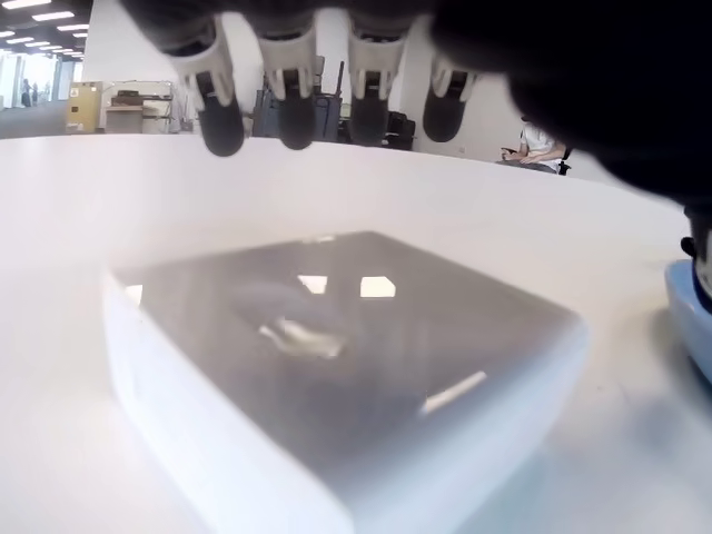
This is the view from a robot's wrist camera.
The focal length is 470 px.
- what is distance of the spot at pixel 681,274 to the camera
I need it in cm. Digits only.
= 13.5
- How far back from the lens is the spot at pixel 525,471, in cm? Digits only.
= 7.6
